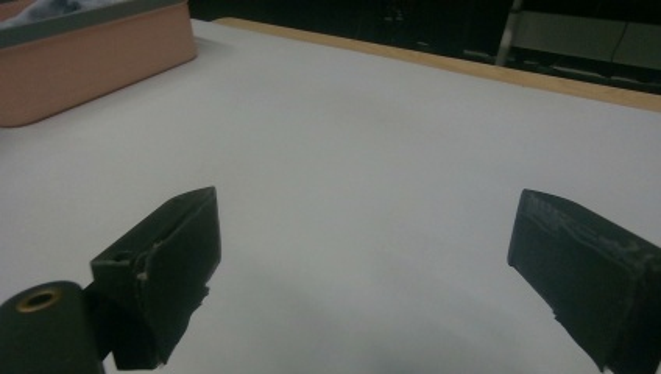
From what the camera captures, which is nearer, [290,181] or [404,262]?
[404,262]

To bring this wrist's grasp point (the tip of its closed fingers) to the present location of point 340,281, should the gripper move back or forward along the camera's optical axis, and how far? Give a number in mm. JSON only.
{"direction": "forward", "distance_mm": 84}

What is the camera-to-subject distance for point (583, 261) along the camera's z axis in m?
0.07

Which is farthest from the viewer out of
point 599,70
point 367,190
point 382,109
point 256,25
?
point 599,70

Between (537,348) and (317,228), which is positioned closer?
(537,348)

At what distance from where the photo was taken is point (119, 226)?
0.23m

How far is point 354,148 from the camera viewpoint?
295 mm

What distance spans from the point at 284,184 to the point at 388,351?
0.14m

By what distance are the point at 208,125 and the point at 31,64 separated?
17.7 centimetres

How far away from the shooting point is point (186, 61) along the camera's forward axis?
46.6cm

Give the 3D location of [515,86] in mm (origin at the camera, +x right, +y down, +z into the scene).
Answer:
(208, -112, 378)

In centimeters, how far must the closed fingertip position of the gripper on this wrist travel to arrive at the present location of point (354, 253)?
10.4

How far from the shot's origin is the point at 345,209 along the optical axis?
24.0 cm

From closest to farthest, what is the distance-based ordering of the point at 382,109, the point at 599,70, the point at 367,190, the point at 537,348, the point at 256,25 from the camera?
the point at 537,348, the point at 367,190, the point at 382,109, the point at 256,25, the point at 599,70

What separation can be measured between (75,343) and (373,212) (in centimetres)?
20.1

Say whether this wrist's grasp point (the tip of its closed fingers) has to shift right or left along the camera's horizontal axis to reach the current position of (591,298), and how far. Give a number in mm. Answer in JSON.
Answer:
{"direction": "right", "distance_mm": 42}

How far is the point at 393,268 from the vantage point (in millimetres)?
201

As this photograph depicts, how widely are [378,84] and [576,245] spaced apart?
0.35 meters

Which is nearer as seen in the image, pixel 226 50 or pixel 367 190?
pixel 367 190

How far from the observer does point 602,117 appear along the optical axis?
0.32m

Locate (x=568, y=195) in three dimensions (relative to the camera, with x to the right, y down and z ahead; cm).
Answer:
(17.1, 0.7, 24.2)

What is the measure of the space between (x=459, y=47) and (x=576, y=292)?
6.202 ft

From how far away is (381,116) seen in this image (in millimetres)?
337

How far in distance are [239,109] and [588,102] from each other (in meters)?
0.36

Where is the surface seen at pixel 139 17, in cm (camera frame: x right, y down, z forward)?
(-22.0, -19.5, 38.9)

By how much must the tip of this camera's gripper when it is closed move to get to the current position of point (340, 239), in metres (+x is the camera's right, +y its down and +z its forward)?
(-0.002, 0.028, 0.107)

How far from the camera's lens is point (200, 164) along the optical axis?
28.6cm
